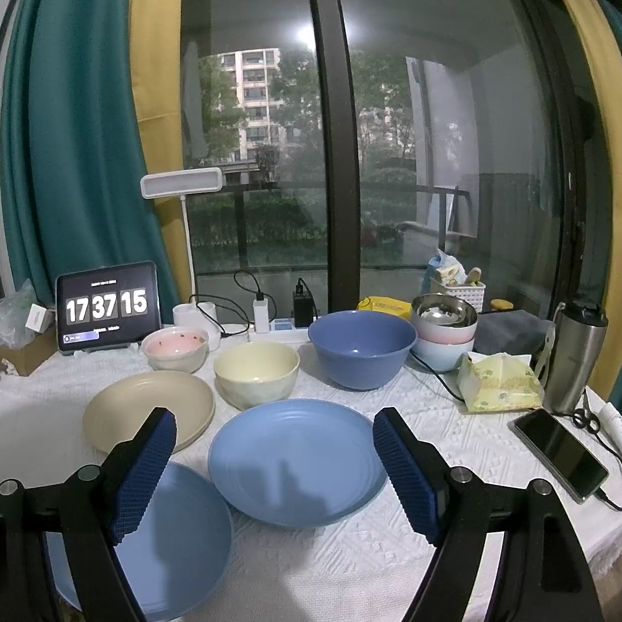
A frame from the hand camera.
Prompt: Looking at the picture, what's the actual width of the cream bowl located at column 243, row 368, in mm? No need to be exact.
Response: 123 millimeters

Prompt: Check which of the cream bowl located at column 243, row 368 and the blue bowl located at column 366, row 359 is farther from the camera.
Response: the cream bowl

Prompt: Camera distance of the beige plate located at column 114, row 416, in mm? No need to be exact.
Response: 400 millimeters

